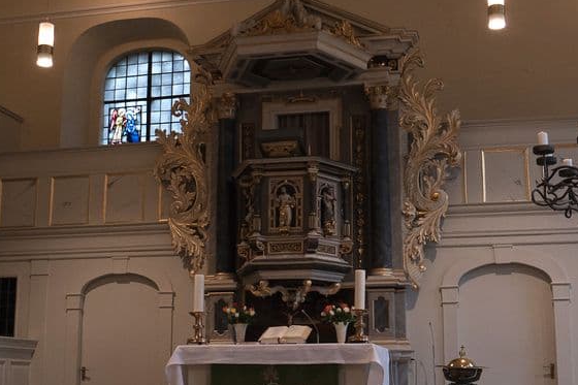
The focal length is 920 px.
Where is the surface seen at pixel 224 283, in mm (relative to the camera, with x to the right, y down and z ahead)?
(-720, 1018, 10288)

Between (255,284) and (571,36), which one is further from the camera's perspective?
(571,36)

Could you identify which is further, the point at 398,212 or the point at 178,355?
the point at 398,212

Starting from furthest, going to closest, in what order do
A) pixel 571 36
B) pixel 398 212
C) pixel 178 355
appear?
pixel 571 36, pixel 398 212, pixel 178 355

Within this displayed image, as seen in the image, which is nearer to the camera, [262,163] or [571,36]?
[262,163]

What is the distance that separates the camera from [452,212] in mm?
10588

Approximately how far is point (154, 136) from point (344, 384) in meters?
6.54

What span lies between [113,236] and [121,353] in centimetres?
145

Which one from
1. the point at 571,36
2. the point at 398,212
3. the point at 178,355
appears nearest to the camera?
the point at 178,355

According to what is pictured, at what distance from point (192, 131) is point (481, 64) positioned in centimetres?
406

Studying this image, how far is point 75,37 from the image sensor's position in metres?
14.0

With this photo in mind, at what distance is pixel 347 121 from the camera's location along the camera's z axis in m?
10.5

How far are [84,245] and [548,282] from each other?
18.6 feet

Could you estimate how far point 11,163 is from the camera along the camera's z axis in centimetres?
1204

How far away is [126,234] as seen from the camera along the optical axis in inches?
454

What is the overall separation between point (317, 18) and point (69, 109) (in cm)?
533

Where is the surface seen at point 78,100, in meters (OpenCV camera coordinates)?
(-3.21, -1.40, 14.25)

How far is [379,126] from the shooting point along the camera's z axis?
1035cm

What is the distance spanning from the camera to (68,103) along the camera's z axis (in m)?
13.9

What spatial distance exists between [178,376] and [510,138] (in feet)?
15.6

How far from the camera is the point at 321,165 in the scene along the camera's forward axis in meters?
9.81

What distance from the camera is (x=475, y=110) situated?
40.3 ft

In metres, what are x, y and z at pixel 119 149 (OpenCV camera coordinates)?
(-2.14, -0.54, 11.70)
